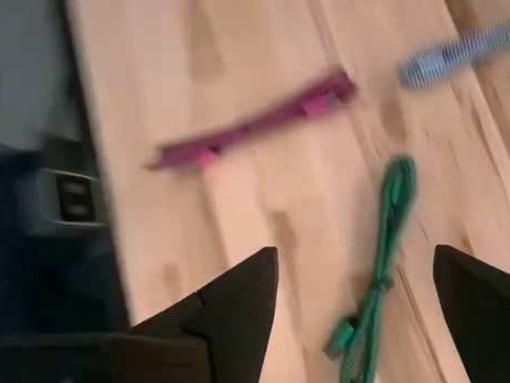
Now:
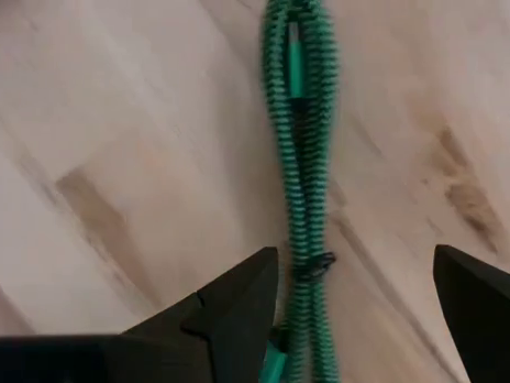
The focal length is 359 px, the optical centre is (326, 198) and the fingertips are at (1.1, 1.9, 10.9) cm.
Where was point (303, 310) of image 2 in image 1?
[370, 305]
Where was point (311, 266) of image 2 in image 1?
[380, 282]
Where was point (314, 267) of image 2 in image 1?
[382, 284]
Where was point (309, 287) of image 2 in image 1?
[377, 293]
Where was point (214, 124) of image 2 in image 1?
[352, 207]
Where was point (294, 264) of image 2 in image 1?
[372, 279]
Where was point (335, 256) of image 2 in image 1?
[394, 285]
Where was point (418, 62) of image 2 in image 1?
[457, 200]
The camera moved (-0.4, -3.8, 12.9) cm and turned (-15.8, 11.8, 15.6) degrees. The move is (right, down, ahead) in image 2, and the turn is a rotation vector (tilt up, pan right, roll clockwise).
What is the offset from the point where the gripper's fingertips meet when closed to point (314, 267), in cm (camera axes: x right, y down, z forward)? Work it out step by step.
Same point in image 1: (382, 284)
Lens distortion: small
With the camera's turn undone = (382, 284) rotated by (15.8, -11.8, -15.6) degrees = (315, 176)
Parallax in y = 176 - 267 = -91 px
Pixels from centre = 176 - 198 = -22 px
Depth = (focal length * move down - pixels from centre * move ahead) / parallax = (359 * (-3.8) - (-22) * 12.9) / (-91) = (-1364.2 - (-283.8)) / (-91) = -1080.4 / (-91) = 11.9 cm
Right of the camera = (x - centre x) * depth / focal length = (314 - 326) * 11.9 / 359 = -0.4 cm
Down from the camera = (y - centre y) * depth / focal length = (267 - 198) * 11.9 / 359 = 2.3 cm
From the fingertips = (right, down, depth) - fingertips = (-0.4, 2.3, 11.9) - (1.1, 1.9, 10.9) = (-1.5, 0.4, 1.0) cm
Between the fingers? maybe
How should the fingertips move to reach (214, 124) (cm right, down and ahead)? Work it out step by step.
Same point in image 1: (352, 207)
Lens distortion: small
With the camera's turn undone = (352, 207) rotated by (15.8, -11.8, -15.6) degrees = (265, 109)
Parallax in x = 265 - 214 = 51 px
Pixels from centre = 265 - 326 = -61 px
Depth = (focal length * move right - pixels from centre * move ahead) / parallax = (359 * (-0.4) - (-61) * 12.9) / 51 = (-143.6 - (-786.9)) / 51 = 643.3 / 51 = 12.6 cm
Right of the camera = (x - centre x) * depth / focal length = (214 - 326) * 12.6 / 359 = -3.9 cm
Down from the camera = (y - centre y) * depth / focal length = (124 - 198) * 12.6 / 359 = -2.6 cm
From the fingertips = (right, down, depth) - fingertips = (-3.9, -2.6, 12.6) - (1.1, 1.9, 10.9) = (-5.0, -4.5, 1.7) cm
Between the fingers? no
